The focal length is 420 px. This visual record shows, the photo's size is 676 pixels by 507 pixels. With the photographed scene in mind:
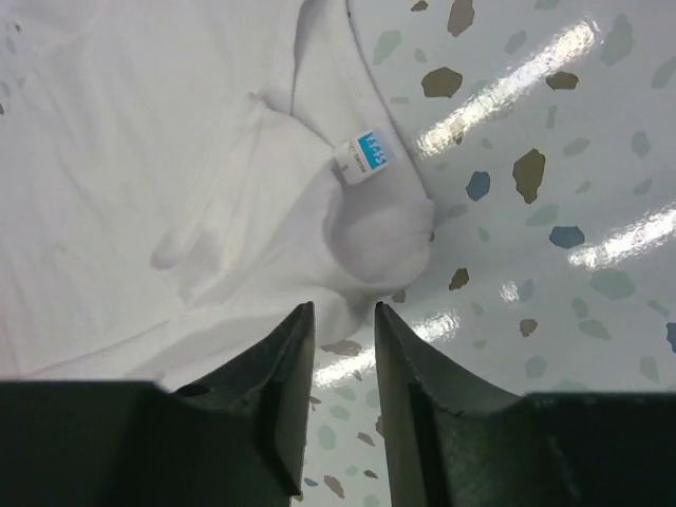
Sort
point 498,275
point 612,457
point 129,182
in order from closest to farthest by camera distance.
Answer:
point 612,457 < point 498,275 < point 129,182

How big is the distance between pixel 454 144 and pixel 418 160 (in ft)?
0.069

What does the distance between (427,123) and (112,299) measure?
0.315 meters

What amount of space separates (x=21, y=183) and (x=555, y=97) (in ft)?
1.484

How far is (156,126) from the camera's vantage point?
0.997ft

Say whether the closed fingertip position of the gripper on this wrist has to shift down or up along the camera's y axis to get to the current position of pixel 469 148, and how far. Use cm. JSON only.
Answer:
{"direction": "up", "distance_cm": 7.7}

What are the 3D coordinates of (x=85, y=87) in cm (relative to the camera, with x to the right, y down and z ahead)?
(-20.8, -13.7, 32.6)

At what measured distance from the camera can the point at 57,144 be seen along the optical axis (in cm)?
35.6

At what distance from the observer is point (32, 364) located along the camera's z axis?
0.461 m

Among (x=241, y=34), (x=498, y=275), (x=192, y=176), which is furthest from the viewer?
(x=192, y=176)

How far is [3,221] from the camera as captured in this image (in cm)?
41.9

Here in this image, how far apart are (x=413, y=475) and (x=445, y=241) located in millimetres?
183

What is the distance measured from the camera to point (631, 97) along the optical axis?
0.184 meters

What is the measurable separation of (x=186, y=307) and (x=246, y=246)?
8.5cm

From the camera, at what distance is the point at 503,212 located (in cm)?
21.8

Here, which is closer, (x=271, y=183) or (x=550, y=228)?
(x=550, y=228)

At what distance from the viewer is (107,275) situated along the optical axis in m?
0.368

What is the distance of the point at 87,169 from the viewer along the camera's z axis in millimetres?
347

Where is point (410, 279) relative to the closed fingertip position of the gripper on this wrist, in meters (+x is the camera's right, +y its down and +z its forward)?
(0.039, -0.006, 0.097)

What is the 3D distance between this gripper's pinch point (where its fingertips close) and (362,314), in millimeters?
118

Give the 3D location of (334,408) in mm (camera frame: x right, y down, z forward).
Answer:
(-9, 106, 295)

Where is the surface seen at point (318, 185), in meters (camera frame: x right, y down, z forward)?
(-0.017, -0.045, 0.251)

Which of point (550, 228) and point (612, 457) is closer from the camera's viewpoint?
point (612, 457)

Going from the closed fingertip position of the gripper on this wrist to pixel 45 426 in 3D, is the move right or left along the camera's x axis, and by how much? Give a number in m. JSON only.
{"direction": "left", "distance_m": 0.022}

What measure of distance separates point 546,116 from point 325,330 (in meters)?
0.172

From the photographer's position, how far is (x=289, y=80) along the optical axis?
0.252 metres

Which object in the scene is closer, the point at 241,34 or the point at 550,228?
the point at 550,228
